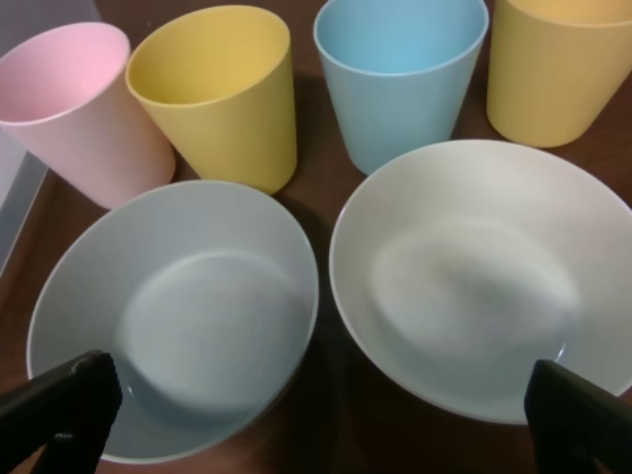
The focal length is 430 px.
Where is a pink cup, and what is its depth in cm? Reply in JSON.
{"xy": [54, 98], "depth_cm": 24.1}
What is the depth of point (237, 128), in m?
0.196
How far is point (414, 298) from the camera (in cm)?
20.5
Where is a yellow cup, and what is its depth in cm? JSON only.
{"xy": [210, 77], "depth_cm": 24.1}
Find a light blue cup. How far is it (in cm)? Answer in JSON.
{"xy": [396, 45], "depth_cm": 23.8}
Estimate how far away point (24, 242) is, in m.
0.259
